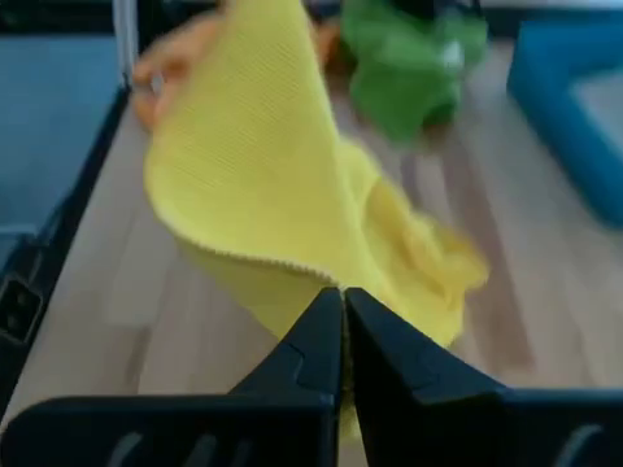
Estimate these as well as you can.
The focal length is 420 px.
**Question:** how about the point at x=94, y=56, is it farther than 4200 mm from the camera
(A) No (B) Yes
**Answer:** (A) No

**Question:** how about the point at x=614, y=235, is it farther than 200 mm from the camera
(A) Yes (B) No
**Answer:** (A) Yes

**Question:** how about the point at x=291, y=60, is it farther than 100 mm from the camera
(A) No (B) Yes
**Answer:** (B) Yes

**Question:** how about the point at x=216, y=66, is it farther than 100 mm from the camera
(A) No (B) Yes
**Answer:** (B) Yes

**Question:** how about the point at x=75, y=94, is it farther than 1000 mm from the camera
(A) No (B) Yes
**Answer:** (B) Yes

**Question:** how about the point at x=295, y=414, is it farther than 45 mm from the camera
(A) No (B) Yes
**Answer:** (A) No

